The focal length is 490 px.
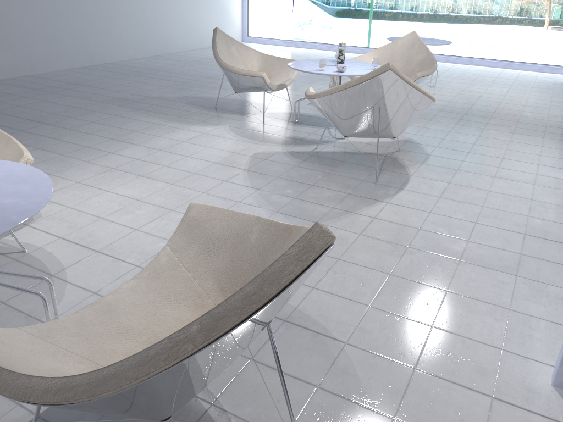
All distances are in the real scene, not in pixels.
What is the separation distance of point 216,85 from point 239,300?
5307 mm

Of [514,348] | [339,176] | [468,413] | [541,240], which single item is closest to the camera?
[468,413]

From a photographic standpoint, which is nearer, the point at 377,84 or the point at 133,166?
the point at 377,84

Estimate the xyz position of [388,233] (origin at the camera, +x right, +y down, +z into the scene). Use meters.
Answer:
(0.56, 0.12, 2.55)

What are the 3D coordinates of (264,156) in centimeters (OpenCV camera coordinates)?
(-13, -40, 359)

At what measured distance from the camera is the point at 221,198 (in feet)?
9.45

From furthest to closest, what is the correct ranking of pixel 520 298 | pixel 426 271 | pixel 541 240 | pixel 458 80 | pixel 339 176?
pixel 458 80, pixel 339 176, pixel 541 240, pixel 426 271, pixel 520 298

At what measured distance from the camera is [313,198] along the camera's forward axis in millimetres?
2932

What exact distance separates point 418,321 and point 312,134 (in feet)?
8.22

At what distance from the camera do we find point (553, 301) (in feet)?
6.70

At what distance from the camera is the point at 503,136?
4.29 m

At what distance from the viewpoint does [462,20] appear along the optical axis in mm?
9435

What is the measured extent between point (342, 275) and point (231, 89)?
4.01 m

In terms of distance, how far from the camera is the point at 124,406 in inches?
38.0

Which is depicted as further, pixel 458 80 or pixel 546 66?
pixel 546 66

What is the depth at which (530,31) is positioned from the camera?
29.4ft

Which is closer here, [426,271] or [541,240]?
[426,271]

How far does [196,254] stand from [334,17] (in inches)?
398

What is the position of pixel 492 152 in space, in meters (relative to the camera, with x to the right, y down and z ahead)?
(1.67, -0.46, 3.86)

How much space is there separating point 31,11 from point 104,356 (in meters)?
6.06

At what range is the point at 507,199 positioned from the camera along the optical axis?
302 cm

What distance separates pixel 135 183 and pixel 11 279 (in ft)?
3.67

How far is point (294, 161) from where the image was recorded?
11.5 feet
